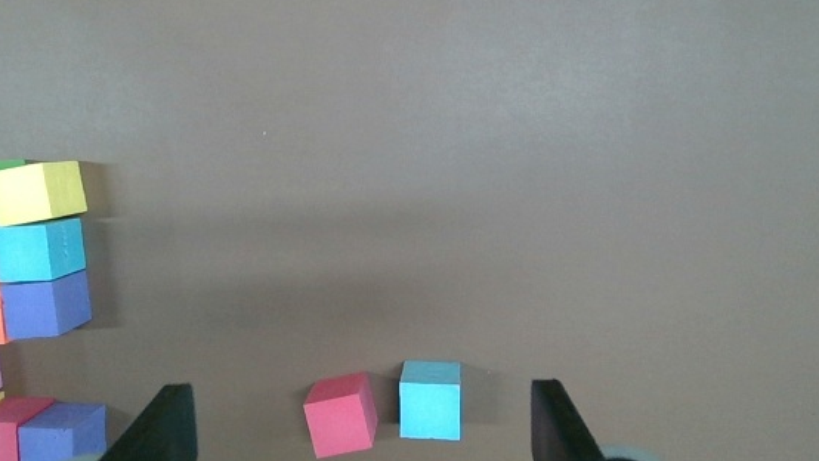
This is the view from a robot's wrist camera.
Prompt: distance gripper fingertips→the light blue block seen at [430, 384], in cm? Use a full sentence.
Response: Measured from the fingertips, the light blue block seen at [430, 384] is 44.0cm away.

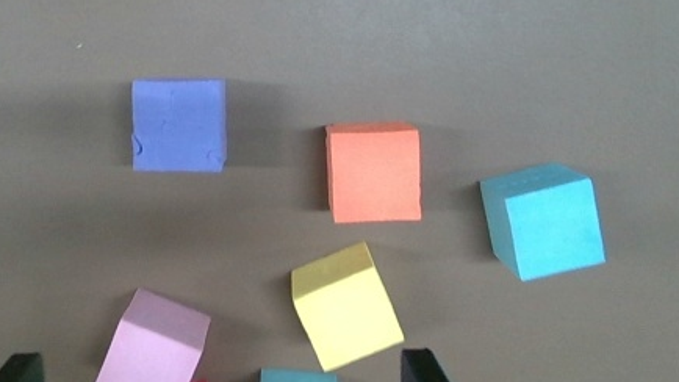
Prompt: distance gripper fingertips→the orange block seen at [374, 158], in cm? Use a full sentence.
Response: Measured from the fingertips, the orange block seen at [374, 158] is 25.7cm away.

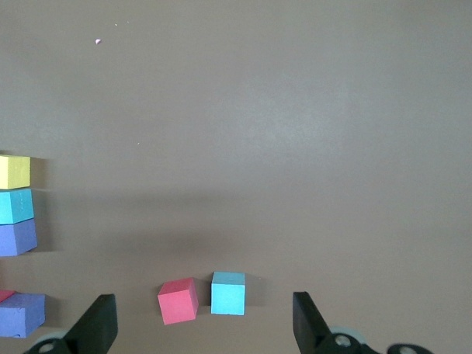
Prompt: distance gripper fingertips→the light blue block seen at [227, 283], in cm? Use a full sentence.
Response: Measured from the fingertips, the light blue block seen at [227, 283] is 40.8cm away.

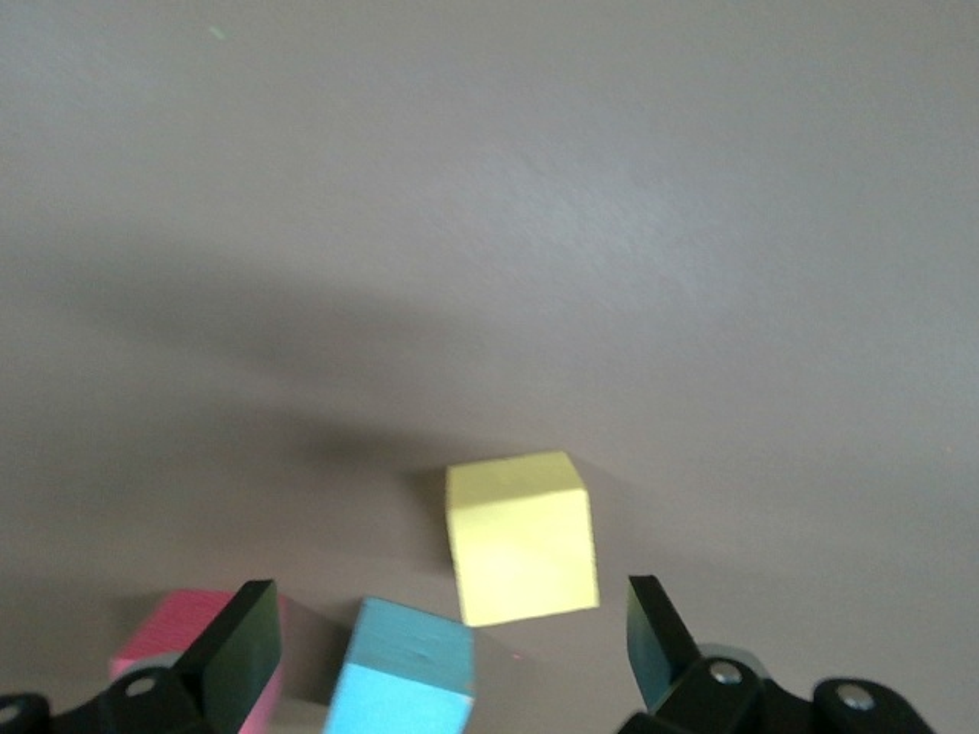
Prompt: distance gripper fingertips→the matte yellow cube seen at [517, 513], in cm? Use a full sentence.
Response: Measured from the fingertips, the matte yellow cube seen at [517, 513] is 10.1cm away.

